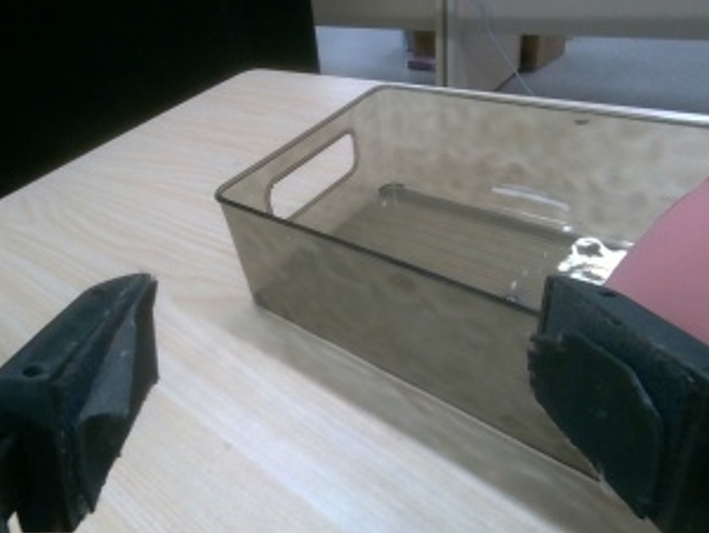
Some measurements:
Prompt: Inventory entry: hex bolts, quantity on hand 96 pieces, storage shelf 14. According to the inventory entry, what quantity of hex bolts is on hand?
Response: 96 pieces

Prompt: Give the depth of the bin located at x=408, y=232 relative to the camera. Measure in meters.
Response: About 0.343 metres

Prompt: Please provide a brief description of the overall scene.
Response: A smoky, translucent plastic bin with a cut-out handle rests on a light wood-grain table. Dark gripper jaws extend into view from the lower left and lower right, and a smooth pink object is partly visible at the right edge. A dark area fills the upper left, and a grey floor can be seen beyond the table.

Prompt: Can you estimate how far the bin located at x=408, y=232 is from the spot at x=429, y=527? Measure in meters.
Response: About 0.189 metres

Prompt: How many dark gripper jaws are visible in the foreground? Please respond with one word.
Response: Two

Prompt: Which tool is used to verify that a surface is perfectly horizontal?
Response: A spirit level

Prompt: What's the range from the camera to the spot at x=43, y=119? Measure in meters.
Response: About 1.002 metres

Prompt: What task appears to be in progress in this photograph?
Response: A gripper with open jaws appears to be working at a translucent bin on a table, possibly to handle an item in or near it.

